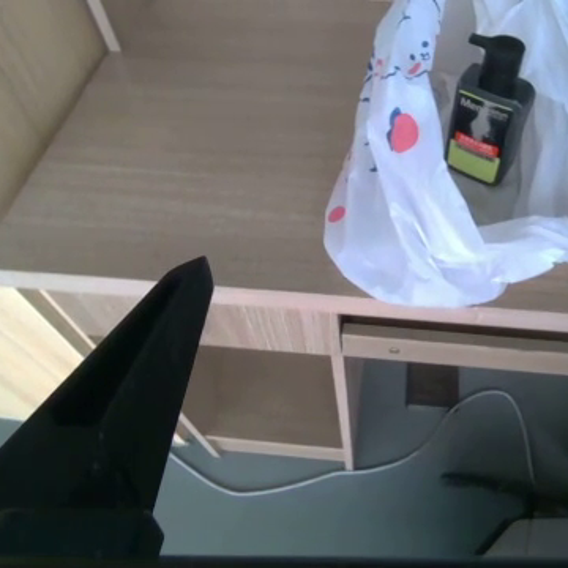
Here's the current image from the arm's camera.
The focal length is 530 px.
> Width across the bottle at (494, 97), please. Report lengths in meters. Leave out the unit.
0.062
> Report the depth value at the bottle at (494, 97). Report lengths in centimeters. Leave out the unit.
43.8
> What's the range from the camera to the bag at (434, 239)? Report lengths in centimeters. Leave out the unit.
35.9
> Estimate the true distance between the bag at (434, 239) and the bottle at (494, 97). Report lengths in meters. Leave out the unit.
0.163
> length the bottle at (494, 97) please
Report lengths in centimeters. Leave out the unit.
13.0
